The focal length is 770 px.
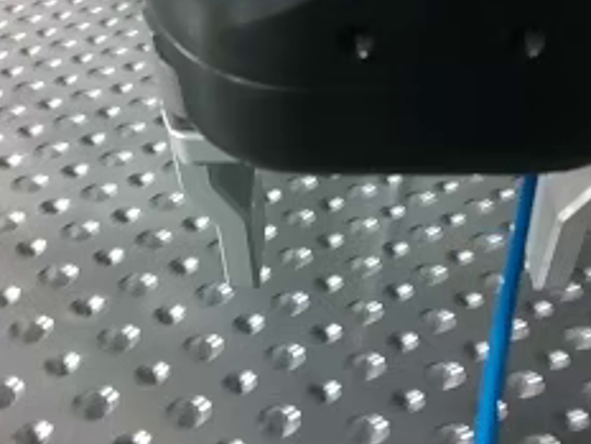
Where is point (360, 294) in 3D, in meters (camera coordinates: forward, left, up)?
(0.211, -0.018, -0.020)

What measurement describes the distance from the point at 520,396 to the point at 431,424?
0.088 feet

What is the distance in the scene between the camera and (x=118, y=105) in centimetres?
28.2

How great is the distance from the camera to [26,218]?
0.22 m

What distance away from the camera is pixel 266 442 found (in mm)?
167

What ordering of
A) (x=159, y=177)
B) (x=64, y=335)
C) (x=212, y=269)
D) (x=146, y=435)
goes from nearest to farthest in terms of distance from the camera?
1. (x=146, y=435)
2. (x=64, y=335)
3. (x=212, y=269)
4. (x=159, y=177)

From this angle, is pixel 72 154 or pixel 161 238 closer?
pixel 161 238

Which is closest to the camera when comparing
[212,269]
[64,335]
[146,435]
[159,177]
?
[146,435]

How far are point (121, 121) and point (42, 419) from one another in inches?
5.24

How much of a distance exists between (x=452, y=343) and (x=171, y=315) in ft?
0.24

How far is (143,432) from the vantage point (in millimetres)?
166

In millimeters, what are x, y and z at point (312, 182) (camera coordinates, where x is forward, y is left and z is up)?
(255, -5, 13)

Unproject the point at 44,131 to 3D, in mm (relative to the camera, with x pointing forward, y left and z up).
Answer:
(261, 82, 30)

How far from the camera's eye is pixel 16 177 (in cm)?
23.8

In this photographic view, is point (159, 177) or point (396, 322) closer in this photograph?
point (396, 322)

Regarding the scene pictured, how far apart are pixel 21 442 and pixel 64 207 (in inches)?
3.39

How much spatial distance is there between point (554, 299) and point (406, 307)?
45mm

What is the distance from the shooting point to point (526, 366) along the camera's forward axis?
0.641 ft

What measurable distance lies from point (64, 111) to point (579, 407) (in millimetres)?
193

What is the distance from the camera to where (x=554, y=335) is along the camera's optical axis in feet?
0.68

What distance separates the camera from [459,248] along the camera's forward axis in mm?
234

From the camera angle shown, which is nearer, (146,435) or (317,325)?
(146,435)

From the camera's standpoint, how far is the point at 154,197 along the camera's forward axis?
9.37 inches
